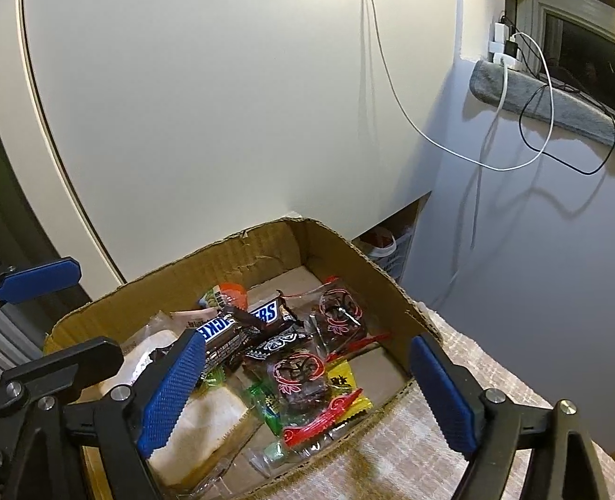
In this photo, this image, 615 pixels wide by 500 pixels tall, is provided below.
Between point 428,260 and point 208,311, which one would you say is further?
point 428,260

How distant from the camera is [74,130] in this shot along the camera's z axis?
16.1 centimetres

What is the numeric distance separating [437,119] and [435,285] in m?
0.456

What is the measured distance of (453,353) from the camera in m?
0.208

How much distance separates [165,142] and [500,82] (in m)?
0.533

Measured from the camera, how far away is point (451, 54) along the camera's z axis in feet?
1.335

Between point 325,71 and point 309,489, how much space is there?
0.392m

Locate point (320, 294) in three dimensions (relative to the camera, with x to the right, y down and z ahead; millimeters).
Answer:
(10, 34, 217)

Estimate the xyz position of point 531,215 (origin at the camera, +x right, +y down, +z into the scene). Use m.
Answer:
(0.445, -0.071, 0.446)

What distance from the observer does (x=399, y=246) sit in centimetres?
72.5

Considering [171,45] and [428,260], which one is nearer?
[171,45]

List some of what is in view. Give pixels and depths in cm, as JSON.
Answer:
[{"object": "dark red-patterned packet", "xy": [298, 374], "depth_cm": 16.8}]

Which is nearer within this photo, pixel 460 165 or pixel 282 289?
pixel 282 289

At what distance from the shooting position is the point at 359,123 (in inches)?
14.58

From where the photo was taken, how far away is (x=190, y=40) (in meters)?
0.184

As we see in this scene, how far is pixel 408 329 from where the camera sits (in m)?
0.183

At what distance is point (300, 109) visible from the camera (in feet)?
0.983

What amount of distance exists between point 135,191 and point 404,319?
24.9 centimetres
